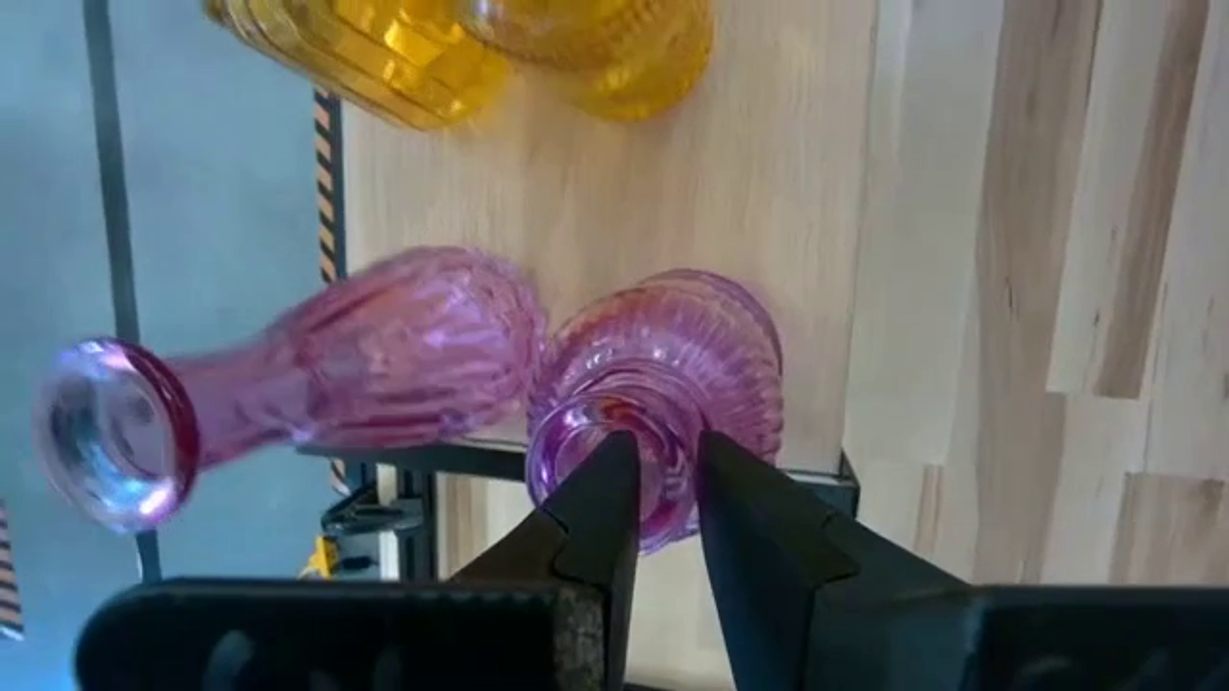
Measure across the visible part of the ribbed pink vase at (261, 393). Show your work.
Real span ≈ 14.5 cm
Edge pixels: (43, 454), (544, 315)
Apparent span = √((544 - 43)² + (454 - 315)²) = 520 px
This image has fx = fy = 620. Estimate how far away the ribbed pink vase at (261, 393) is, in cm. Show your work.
Distance from the camera = focal length · real span / apparent span = 620 · 14.5 / 520 = 17.3 cm
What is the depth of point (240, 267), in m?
1.458
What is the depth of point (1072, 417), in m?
0.333
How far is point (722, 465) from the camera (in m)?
0.090
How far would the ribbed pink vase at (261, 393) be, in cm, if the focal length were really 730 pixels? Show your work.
Distance from the camera = focal length · real span / apparent span = 730 · 14.5 / 520 = 20.4 cm
